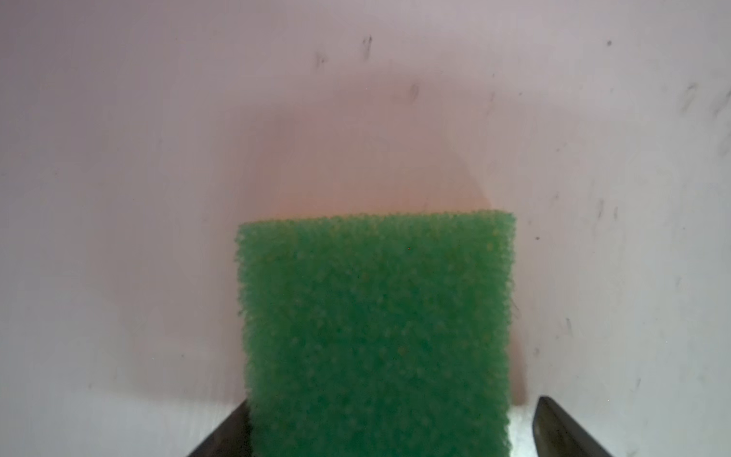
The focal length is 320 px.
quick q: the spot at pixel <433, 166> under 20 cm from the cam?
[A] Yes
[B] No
[A]
